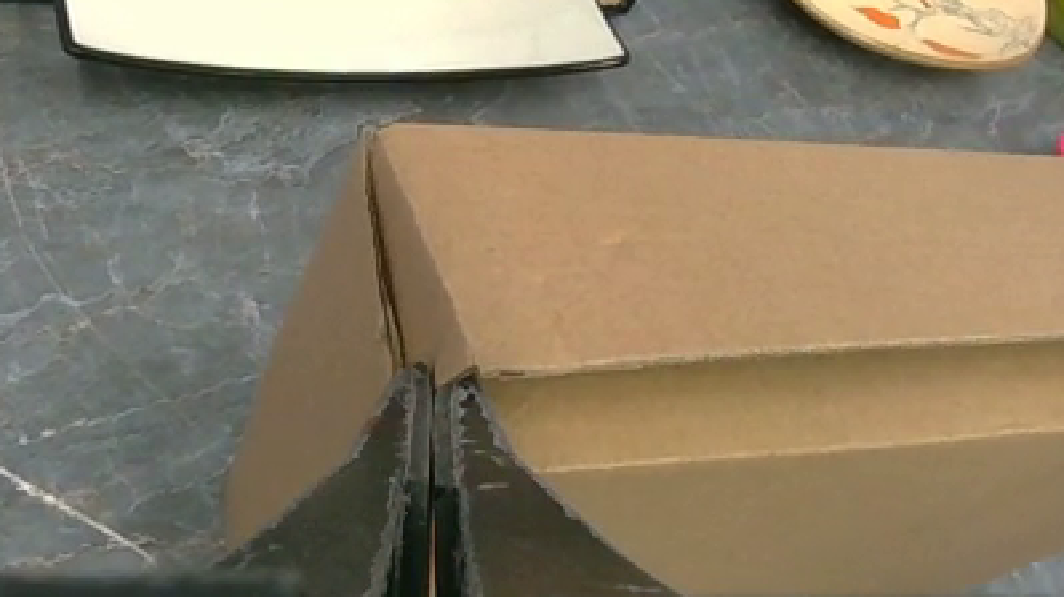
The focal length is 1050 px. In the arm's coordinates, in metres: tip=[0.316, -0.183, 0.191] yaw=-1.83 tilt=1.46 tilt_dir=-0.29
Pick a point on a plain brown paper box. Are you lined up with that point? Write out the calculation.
Plain brown paper box: at (980, 297)
Spot straight below the gripper: (435, 398)
Gap right in the image ≈ 0.093 m
Gap up in the image ≈ 0.026 m
Image right, in the arm's axes = (cos(yaw), sin(yaw)) = (cos(-1.83), sin(-1.83)) = (-0.256, -0.967)
Image up, in the arm's axes = (-sin(yaw), cos(yaw)) = (0.967, -0.256)
Move = gap right × image right + gap up × image up = 0.093 × (-0.256, -0.967) + 0.026 × (0.967, -0.256) = (0.001, -0.097) m
New position = tip + move = (0.316, -0.183) + (0.001, -0.097) = (0.317, -0.280) m
Distance to move = √(0.001² + (-0.097)²) = 0.097 m
Lined up (within 0.02 m)? 0.097 ≥ 0.02, so no
